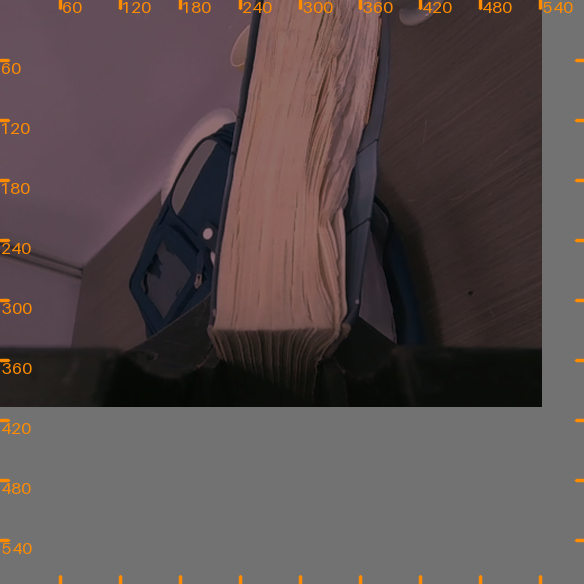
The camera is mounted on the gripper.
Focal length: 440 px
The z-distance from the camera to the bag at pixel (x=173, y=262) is 58.0 centimeters.
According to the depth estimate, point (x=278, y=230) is 8.4 centimeters from the camera.
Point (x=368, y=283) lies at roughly 33.9 centimeters from the camera.
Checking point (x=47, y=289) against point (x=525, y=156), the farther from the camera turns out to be point (x=47, y=289).
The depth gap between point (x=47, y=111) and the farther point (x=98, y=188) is 14.8 centimeters.
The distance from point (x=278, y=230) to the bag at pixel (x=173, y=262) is 51.8 centimeters.
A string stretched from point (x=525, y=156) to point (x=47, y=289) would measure 104.4 centimeters.
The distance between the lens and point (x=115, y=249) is 97.8 centimeters.
